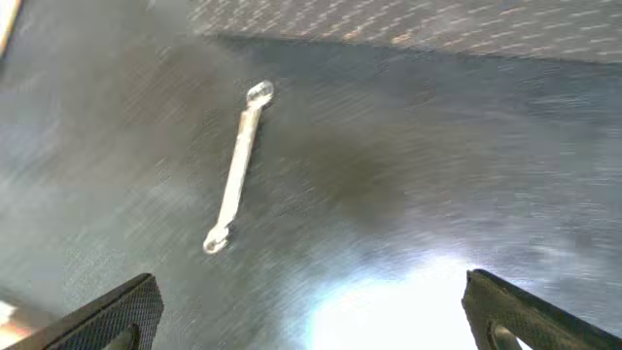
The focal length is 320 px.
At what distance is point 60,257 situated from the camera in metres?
0.394

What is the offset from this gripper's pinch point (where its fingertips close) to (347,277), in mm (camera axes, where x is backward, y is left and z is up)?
(-213, -42, -64)

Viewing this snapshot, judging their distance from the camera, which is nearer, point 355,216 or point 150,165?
point 355,216

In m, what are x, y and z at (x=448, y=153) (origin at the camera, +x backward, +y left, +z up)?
(-0.310, -0.142, 0.023)

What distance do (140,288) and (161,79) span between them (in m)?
0.388

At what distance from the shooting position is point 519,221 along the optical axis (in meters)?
0.284

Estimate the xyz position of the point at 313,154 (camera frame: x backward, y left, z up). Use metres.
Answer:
(-0.343, -0.010, 0.024)

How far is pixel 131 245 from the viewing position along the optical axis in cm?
37.3

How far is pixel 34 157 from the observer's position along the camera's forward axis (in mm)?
439

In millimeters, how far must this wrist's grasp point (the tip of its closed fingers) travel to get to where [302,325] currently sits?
241

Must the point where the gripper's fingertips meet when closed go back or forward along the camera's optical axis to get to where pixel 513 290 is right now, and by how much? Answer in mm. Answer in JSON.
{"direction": "back", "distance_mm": 19}

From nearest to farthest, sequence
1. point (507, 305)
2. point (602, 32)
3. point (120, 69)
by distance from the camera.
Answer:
point (507, 305), point (602, 32), point (120, 69)

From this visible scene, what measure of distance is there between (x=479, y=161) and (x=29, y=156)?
22.68 inches

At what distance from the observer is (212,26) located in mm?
381

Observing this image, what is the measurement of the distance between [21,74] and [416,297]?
2.071 ft

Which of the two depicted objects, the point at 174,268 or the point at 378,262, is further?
the point at 174,268

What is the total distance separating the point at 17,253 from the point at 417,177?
51.1cm

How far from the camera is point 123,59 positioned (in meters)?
0.438

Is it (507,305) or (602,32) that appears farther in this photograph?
(602,32)

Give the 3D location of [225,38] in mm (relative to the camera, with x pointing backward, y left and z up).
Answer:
(-397, 99, 174)

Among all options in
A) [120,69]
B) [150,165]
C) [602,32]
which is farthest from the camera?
[120,69]

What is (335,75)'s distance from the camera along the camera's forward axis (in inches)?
14.01

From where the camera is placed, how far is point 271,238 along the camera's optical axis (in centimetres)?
33.5

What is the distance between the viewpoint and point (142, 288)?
0.092m

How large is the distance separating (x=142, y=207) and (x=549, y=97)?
0.453m

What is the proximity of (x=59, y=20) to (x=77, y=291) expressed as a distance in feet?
1.344

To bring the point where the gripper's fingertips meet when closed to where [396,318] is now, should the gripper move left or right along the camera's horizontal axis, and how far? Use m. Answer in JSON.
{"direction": "right", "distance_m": 0.085}
